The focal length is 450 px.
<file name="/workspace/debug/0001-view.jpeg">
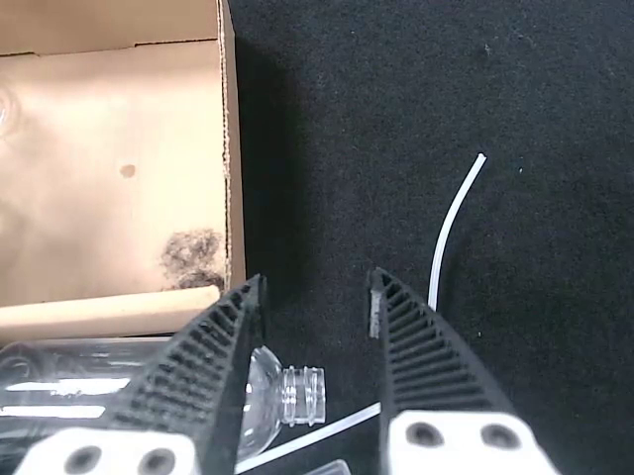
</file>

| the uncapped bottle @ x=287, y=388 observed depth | 0.153 m |
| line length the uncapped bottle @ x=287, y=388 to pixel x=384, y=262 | 0.068 m |
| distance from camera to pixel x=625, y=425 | 0.170 m |
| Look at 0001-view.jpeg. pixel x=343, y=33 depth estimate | 0.231 m |
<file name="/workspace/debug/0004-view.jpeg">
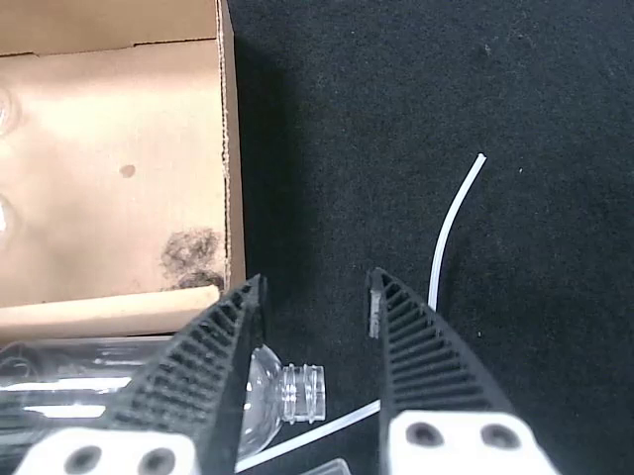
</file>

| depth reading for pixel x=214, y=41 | 0.229 m |
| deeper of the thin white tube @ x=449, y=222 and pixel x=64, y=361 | The thin white tube @ x=449, y=222 |
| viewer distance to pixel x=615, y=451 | 0.167 m |
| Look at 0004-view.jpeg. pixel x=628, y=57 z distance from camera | 0.222 m |
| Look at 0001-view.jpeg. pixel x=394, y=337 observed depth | 0.108 m |
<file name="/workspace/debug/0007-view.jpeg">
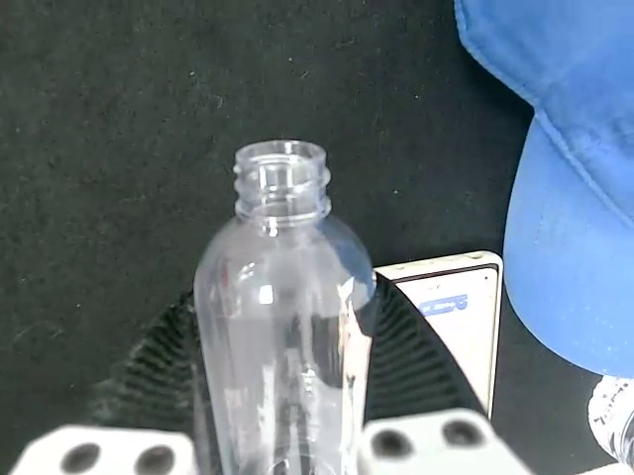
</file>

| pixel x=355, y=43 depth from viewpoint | 0.159 m |
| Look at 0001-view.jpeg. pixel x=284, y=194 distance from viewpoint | 0.203 m |
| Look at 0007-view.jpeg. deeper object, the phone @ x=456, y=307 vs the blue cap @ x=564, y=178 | The phone |
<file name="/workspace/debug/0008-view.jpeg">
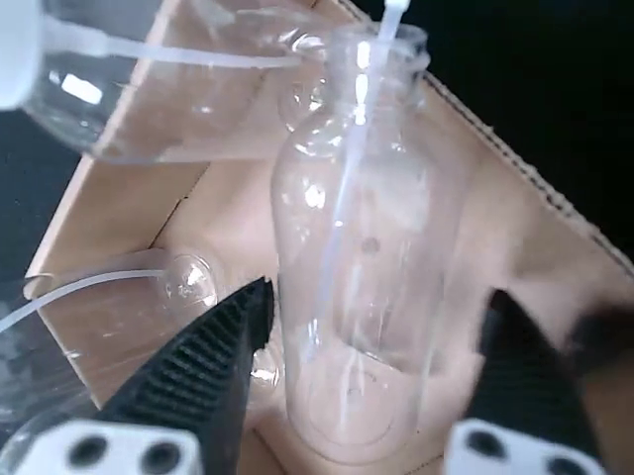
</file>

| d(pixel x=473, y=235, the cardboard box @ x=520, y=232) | 0.013 m |
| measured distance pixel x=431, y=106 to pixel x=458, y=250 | 0.046 m |
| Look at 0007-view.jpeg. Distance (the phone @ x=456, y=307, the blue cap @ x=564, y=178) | 0.067 m |
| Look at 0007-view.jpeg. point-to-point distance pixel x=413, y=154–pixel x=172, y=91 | 0.091 m |
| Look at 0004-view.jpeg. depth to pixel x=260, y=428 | 0.151 m |
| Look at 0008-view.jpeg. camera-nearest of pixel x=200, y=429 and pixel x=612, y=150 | Pixel x=200, y=429 |
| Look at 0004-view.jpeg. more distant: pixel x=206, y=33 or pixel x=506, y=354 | Pixel x=206, y=33 |
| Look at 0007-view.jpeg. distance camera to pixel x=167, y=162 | 0.155 m |
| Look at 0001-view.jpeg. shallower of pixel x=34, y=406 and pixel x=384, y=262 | Pixel x=34, y=406 |
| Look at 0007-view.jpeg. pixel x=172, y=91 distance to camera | 0.149 m |
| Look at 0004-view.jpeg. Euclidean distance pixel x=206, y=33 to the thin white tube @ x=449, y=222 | 0.149 m |
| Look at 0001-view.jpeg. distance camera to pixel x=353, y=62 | 0.225 m |
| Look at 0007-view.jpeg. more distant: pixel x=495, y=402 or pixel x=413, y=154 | Pixel x=495, y=402 |
